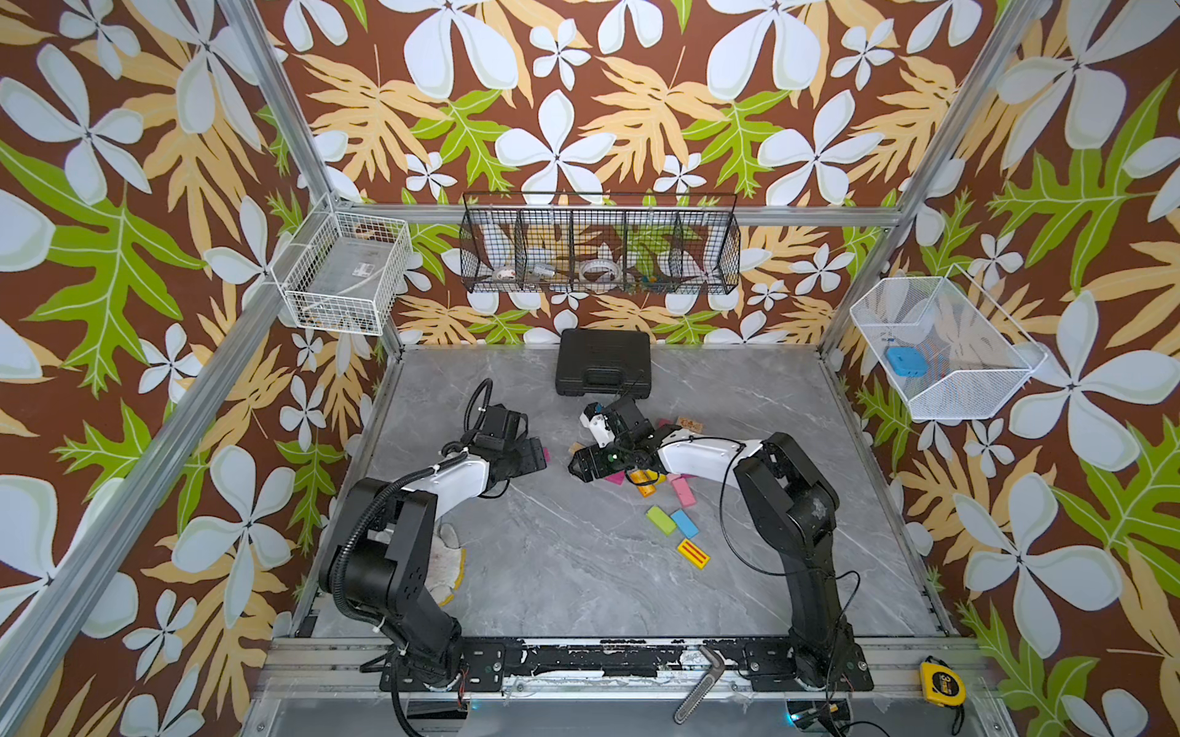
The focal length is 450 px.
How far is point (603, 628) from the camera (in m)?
0.800
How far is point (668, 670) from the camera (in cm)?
76.3
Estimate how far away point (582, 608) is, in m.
0.820
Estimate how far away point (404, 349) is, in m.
1.258
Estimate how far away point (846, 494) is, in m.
0.965
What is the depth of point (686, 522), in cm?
90.8
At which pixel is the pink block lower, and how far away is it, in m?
(686, 498), 0.942 m
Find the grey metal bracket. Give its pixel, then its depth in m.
(716, 664), 0.752 m
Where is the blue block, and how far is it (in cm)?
(689, 529), 90.6 cm
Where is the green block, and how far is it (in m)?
(659, 518), 0.917 m
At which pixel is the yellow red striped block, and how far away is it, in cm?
(701, 559), 87.2 cm
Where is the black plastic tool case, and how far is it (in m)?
(614, 362), 1.144 m
